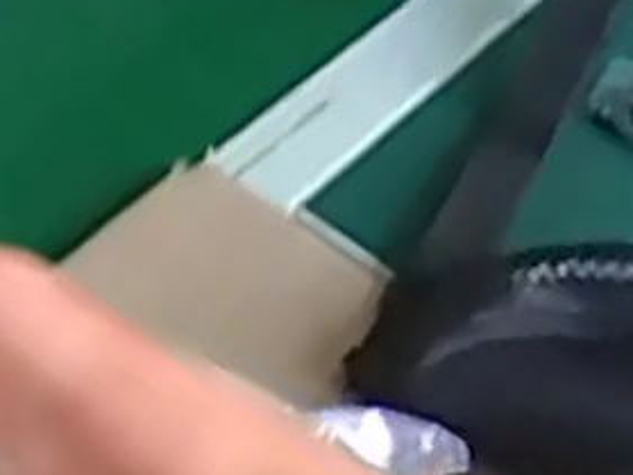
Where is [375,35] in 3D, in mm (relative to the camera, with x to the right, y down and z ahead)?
(25, -87, 677)

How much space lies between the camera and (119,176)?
873 millimetres

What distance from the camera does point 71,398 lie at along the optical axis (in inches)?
10.88

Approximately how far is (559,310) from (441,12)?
8.48 inches

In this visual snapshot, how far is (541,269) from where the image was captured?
52.9 cm

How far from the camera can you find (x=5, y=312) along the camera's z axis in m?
0.28

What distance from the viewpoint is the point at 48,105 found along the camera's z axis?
85.7 centimetres

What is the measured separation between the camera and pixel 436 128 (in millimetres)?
644

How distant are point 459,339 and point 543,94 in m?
0.18

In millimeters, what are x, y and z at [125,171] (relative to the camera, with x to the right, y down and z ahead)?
(-107, -37, 872)

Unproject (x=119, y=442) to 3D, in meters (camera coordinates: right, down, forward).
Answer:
(-0.035, 0.036, 0.277)

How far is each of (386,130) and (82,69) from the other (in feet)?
0.88

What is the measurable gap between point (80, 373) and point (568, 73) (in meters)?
0.43

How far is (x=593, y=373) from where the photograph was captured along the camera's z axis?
51.7 centimetres

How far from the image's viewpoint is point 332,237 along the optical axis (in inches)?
23.59

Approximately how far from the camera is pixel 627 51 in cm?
68.9
